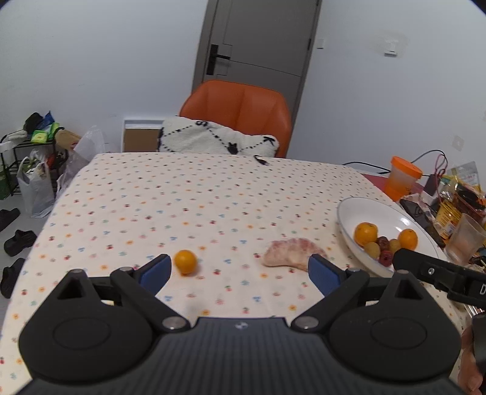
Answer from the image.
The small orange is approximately 2.4 centimeters in width.
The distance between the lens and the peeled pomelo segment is 26.5 centimeters.
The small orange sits 21.9 centimeters from the camera.
